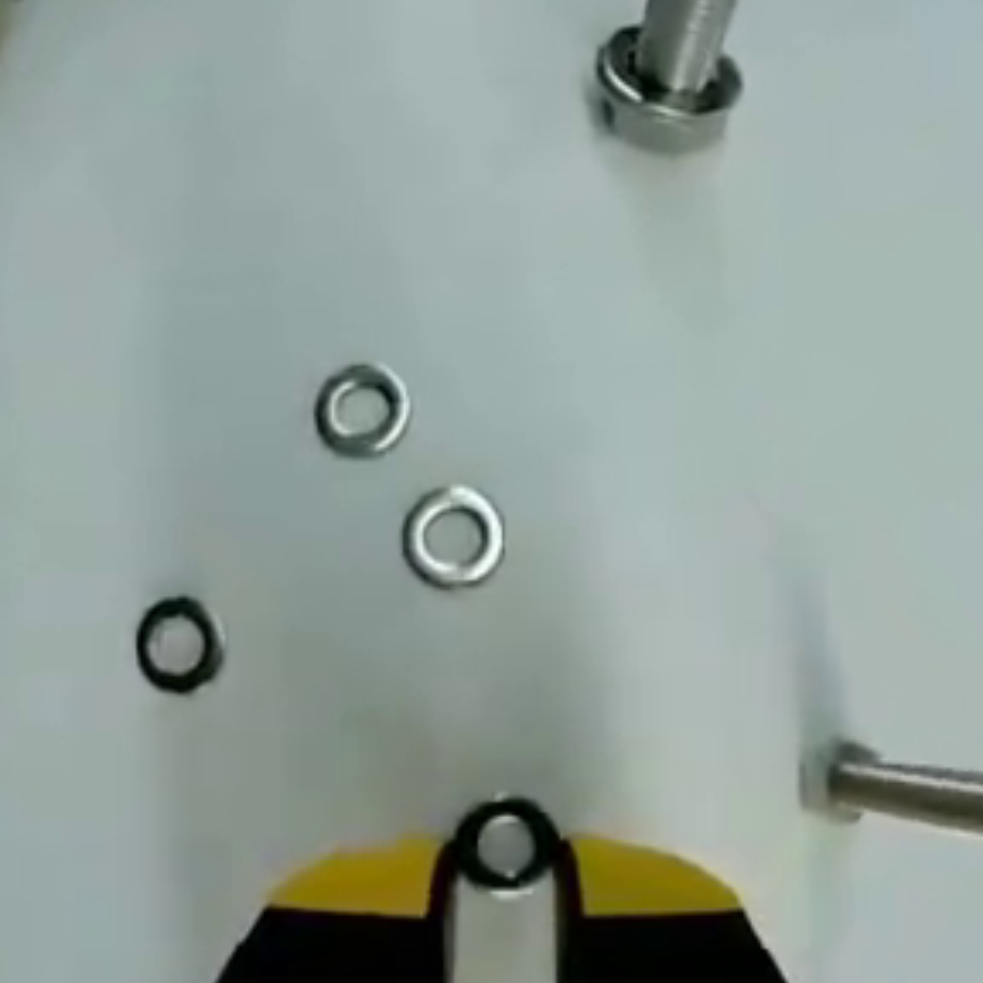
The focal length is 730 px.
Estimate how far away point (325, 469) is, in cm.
13.9
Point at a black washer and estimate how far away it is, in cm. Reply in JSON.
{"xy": [523, 810], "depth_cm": 12.3}
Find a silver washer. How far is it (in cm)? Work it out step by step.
Pixel: (455, 503)
Opposite edges: (453, 486), (453, 588)
Apparent size = 588 - 486 = 102 px
True size ≈ 1.9 cm
Distance from the camera = focal length × true size / apparent size = 730 × 1.9 / 102 = 13.6 cm
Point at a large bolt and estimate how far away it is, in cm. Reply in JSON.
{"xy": [667, 76], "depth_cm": 13.9}
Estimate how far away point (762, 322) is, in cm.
14.6
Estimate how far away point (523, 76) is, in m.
0.164
